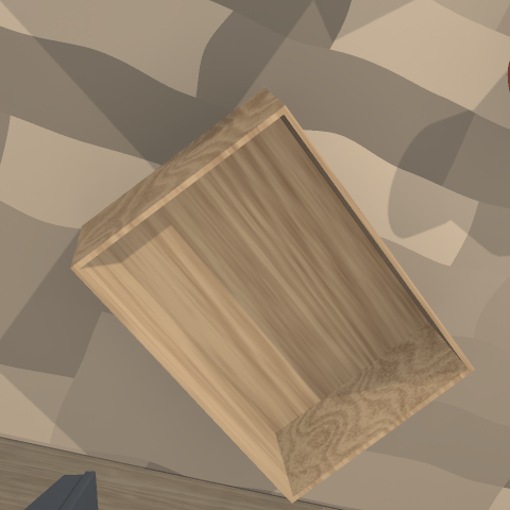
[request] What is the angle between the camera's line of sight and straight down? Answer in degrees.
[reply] 20
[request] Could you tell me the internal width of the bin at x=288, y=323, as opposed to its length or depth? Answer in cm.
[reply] 7.6
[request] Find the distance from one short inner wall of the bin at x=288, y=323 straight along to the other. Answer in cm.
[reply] 11.0
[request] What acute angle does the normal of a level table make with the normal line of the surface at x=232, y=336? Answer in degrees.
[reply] 0
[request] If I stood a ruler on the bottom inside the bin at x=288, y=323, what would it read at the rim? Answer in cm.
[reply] 4.1
